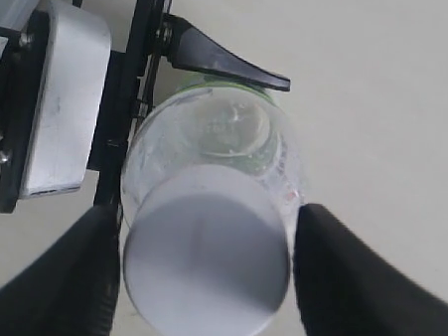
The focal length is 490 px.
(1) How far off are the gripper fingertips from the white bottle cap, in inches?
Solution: Measured from the fingertips, the white bottle cap is 0.4 inches away.
